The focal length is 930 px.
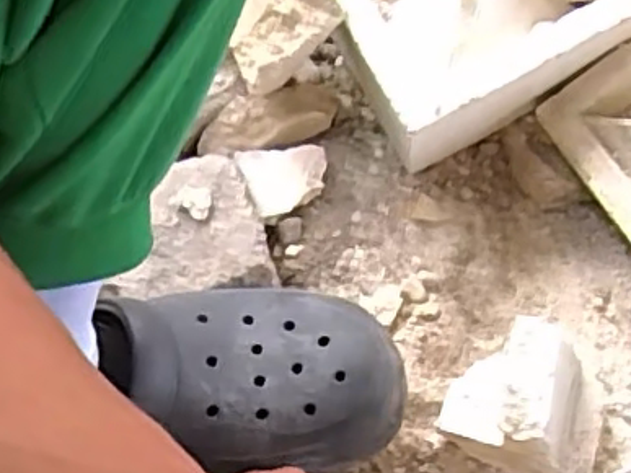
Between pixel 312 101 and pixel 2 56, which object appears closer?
pixel 2 56

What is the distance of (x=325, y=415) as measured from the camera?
518mm

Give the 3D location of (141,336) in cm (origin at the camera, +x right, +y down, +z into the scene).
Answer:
(-9.5, 5.5, 51.4)

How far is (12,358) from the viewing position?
0.343 m

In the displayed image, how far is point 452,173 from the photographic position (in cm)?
68.2

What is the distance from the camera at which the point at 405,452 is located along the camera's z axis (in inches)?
23.46

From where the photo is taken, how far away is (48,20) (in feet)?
1.002

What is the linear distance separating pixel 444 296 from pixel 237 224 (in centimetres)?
14.9

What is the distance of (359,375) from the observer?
521mm

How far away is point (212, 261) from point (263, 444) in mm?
131

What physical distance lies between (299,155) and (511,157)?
16.3 cm

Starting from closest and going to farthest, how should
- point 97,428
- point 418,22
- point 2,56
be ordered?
point 2,56
point 97,428
point 418,22

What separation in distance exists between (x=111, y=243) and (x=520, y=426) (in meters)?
0.258

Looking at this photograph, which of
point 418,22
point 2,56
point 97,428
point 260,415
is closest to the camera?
point 2,56

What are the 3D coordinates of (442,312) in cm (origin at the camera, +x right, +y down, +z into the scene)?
(8.6, 5.1, 62.3)

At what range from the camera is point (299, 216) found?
2.100 ft

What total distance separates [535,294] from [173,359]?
0.254 metres

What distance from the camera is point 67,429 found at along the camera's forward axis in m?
0.369

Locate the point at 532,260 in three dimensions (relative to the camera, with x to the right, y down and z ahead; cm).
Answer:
(15.1, 1.6, 64.3)

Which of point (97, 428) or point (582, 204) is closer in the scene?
point (97, 428)

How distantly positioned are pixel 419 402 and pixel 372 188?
0.159 m

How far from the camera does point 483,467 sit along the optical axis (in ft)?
1.932

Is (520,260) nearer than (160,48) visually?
No
